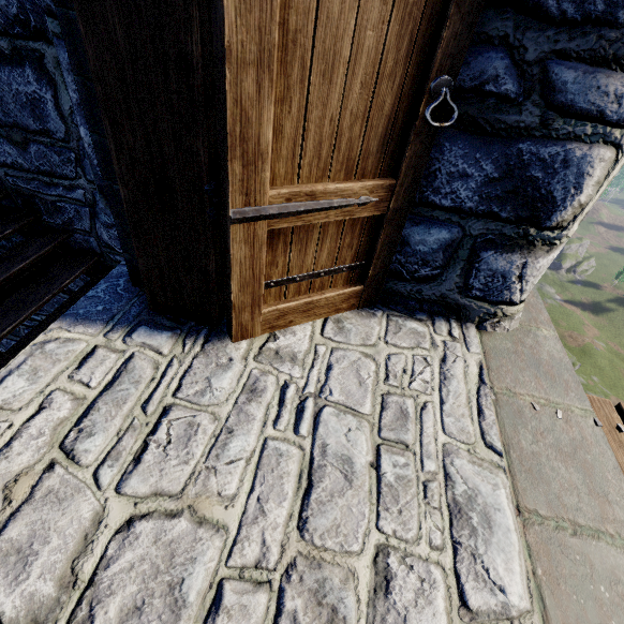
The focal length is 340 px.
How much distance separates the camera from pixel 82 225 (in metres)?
4.14

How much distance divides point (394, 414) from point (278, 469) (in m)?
0.52

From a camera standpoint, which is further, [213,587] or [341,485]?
[341,485]

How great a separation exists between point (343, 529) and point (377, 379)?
0.62m

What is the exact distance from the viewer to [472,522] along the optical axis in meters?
1.17

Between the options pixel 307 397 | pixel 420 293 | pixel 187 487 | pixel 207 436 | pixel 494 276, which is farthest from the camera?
pixel 420 293

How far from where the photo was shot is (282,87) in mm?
975

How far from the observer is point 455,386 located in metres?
1.58

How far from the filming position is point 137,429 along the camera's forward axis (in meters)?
1.26

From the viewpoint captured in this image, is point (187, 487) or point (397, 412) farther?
point (397, 412)

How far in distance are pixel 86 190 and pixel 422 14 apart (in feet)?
13.1

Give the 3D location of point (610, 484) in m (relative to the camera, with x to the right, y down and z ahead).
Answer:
(1.18, 0.68, 1.37)

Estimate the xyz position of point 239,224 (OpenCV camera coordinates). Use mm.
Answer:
(-249, -304, 1175)

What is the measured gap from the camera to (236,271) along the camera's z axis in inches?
51.5

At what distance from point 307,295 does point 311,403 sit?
506 millimetres

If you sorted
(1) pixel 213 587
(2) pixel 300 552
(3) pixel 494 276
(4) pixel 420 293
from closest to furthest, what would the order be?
(1) pixel 213 587 < (2) pixel 300 552 < (3) pixel 494 276 < (4) pixel 420 293

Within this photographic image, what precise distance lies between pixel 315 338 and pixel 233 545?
0.90 m

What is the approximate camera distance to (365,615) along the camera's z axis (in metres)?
0.97

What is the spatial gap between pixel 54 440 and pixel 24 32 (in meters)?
3.61

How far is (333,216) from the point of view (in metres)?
1.35

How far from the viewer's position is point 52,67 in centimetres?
299

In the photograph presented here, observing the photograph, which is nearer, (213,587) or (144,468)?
(213,587)

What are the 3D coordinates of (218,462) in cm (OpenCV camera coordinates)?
(-33, 52, 121)
